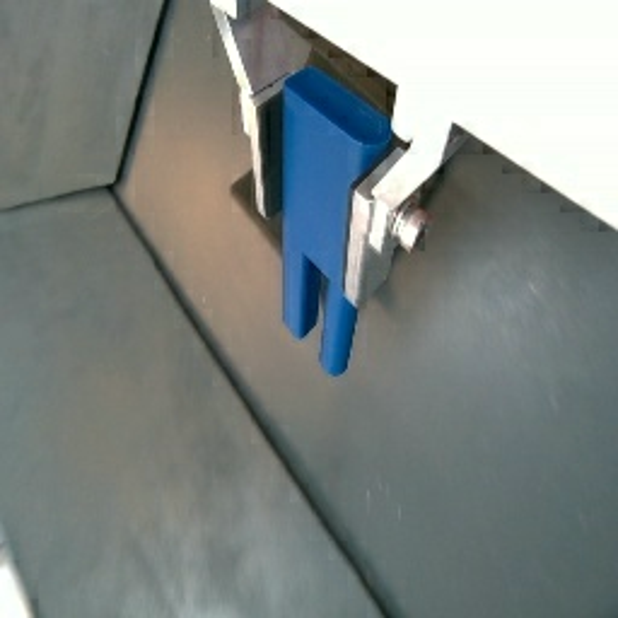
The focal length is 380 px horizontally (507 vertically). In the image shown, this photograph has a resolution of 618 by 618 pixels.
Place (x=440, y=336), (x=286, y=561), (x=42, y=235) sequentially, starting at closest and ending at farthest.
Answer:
(x=440, y=336) < (x=286, y=561) < (x=42, y=235)

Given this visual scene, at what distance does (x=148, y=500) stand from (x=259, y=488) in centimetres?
9.4

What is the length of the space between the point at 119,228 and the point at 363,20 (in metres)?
0.40

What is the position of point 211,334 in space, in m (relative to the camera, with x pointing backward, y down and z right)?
(-0.370, 0.019, -0.089)

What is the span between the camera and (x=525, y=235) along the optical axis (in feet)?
0.72

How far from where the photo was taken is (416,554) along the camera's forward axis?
0.904ft

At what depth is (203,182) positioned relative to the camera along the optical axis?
0.36m

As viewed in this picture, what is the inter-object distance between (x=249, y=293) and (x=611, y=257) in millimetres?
254

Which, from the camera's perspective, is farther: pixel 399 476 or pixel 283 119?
pixel 399 476

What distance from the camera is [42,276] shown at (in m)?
0.40

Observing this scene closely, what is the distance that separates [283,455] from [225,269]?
13.8cm

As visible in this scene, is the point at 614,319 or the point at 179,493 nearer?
the point at 614,319

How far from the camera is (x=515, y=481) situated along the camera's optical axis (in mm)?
235

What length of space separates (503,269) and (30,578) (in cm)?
39.3

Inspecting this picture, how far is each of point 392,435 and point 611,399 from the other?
13.1cm

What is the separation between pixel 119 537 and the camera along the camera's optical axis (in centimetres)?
30.7

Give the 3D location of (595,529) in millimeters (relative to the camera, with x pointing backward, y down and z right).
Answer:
(-215, 96, 169)

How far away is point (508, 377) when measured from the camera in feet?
0.76

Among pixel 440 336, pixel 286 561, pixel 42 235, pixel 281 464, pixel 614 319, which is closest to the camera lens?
pixel 614 319

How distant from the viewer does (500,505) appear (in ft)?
0.79

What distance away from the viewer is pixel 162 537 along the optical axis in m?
0.31

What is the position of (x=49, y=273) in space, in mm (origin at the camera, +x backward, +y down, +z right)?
(-397, -28, -269)
